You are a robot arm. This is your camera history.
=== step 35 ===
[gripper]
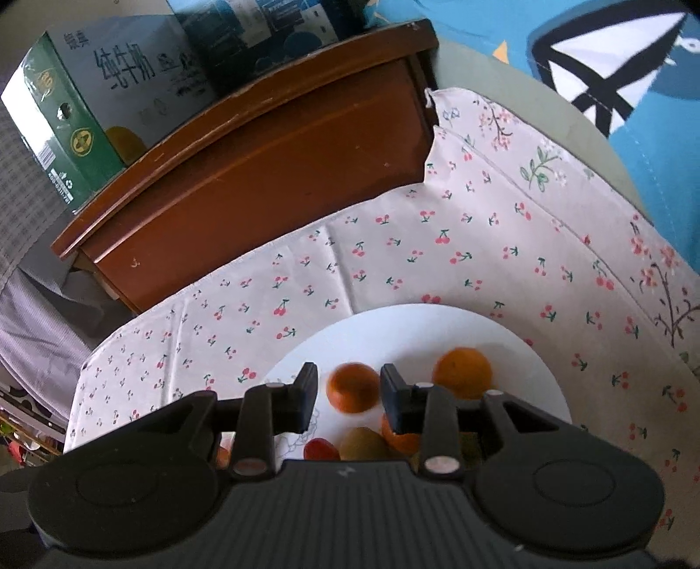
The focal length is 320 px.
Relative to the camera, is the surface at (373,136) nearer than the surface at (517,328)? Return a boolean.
False

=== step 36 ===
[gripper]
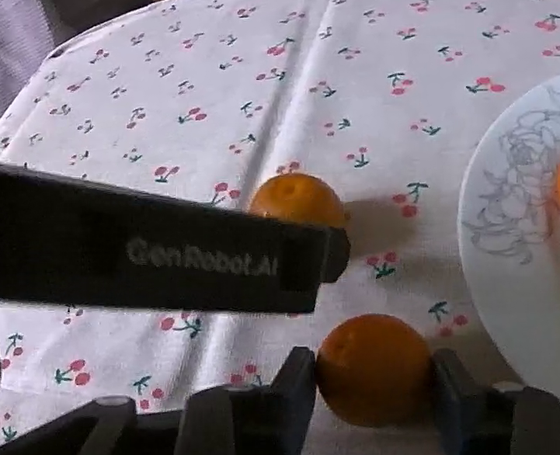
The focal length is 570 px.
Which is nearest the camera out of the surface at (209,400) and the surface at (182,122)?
The surface at (209,400).

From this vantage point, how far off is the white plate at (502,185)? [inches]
About 7.6 inches.

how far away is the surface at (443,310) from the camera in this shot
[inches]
About 7.2 inches.

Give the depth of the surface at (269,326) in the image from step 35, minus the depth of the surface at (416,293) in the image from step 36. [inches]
3.5 inches.

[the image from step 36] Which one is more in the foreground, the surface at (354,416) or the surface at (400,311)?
The surface at (354,416).

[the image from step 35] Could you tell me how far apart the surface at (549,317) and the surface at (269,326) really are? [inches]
About 8.8 inches.

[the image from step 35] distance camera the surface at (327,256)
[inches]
About 12.1 inches.

